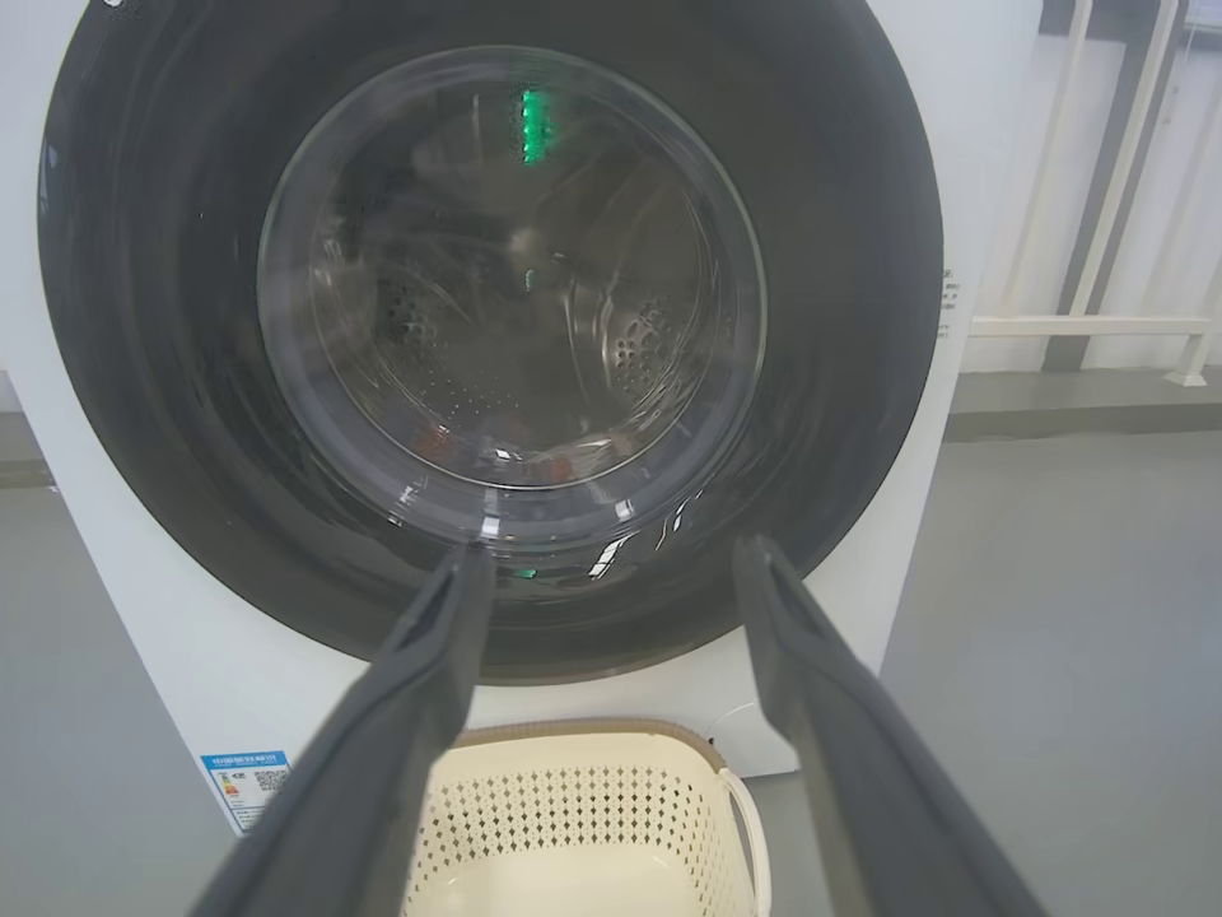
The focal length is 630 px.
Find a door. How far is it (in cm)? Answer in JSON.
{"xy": [836, 252], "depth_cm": 34.1}
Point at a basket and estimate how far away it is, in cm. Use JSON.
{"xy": [581, 732], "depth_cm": 49.7}
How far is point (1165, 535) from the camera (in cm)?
96.9
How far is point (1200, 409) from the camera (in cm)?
122.4
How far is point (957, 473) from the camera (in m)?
1.171
